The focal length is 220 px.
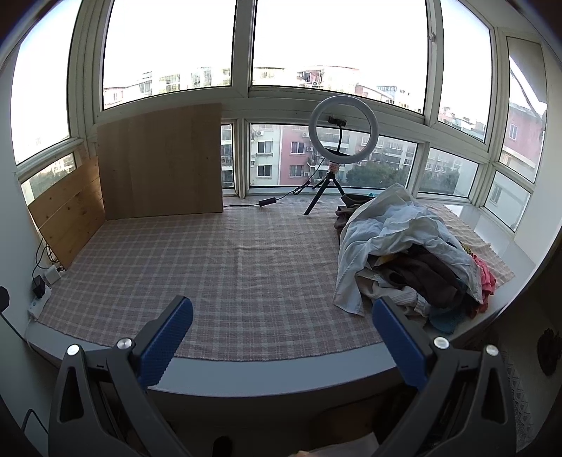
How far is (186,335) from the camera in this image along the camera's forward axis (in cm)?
37.6

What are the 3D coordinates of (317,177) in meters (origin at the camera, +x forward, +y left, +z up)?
(0.948, -0.162, 0.254)

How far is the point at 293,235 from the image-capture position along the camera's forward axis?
684 millimetres

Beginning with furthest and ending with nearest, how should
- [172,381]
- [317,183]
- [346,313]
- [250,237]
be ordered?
[317,183] → [250,237] → [346,313] → [172,381]

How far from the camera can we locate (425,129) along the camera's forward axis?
776 mm

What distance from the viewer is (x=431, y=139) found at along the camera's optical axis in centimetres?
80.9

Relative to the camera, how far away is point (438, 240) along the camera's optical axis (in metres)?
0.41

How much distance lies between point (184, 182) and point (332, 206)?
1.926 ft

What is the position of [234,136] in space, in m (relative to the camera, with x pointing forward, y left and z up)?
(0.760, 0.181, 0.371)

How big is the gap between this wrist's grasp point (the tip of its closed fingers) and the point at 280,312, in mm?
344

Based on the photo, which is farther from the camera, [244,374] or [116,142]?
[116,142]

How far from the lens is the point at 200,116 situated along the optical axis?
63.4cm

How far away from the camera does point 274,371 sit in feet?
1.10

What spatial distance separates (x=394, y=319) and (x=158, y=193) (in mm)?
837

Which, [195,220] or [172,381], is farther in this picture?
[195,220]

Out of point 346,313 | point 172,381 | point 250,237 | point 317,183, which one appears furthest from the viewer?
point 317,183

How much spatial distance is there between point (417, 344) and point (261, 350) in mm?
365

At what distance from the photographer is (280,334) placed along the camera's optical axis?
402 mm

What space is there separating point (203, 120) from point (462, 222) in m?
1.30

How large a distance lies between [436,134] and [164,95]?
1.23m

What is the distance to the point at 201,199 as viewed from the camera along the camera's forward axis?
75.3cm

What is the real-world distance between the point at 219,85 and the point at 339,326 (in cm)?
84.8

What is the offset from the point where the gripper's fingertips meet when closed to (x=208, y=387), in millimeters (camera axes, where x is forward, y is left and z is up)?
(164, 131, -235)

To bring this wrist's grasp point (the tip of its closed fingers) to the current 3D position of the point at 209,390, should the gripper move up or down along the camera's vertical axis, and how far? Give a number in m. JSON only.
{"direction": "down", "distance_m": 0.238}

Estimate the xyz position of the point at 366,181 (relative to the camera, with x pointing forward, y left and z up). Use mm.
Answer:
(984, -416, 256)

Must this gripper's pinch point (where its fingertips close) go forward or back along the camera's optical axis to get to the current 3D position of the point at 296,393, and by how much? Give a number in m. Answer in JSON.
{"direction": "forward", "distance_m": 0.171}

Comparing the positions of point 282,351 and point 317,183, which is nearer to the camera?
point 282,351
